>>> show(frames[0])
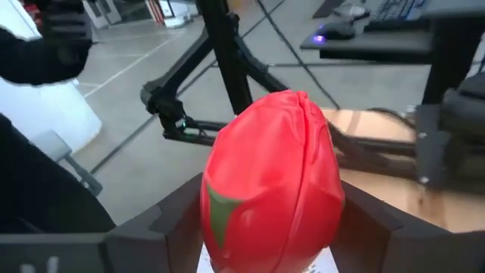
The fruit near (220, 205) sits 0.071 m from the camera.
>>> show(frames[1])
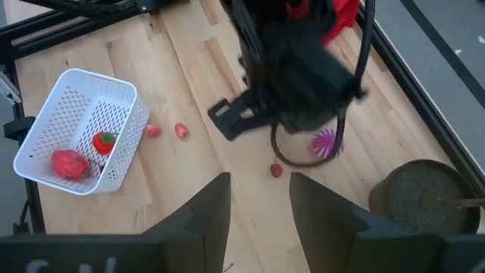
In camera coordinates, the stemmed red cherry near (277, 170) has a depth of 0.441 m.
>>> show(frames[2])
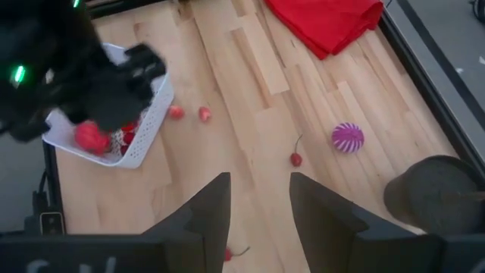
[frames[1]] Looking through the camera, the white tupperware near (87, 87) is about 0.463 m away.
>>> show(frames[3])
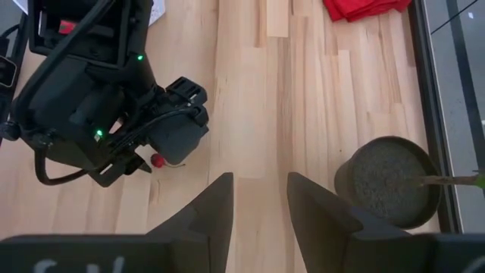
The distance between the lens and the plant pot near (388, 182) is 0.332 m.
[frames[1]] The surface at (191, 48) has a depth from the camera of 0.529 m.
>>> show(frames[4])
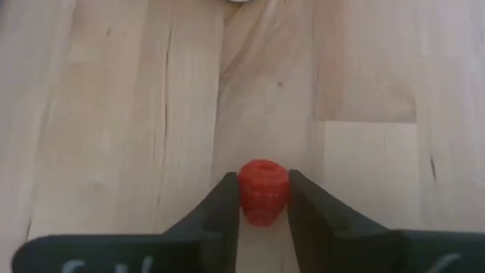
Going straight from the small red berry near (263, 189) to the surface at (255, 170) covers 0.008 m.
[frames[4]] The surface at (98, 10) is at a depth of 0.136 m.
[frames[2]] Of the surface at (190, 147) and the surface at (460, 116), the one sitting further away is the surface at (460, 116).
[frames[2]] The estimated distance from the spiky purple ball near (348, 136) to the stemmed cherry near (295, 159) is 0.100 m.
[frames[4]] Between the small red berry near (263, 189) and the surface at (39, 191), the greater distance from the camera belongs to the surface at (39, 191).
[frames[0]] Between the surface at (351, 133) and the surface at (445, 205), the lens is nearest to the surface at (445, 205).
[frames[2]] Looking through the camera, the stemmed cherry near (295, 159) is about 0.451 m away.
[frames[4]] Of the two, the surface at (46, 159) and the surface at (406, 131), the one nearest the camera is the surface at (406, 131).
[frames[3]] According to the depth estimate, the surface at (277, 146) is 0.419 m from the camera.
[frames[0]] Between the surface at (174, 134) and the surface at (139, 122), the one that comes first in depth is the surface at (174, 134).
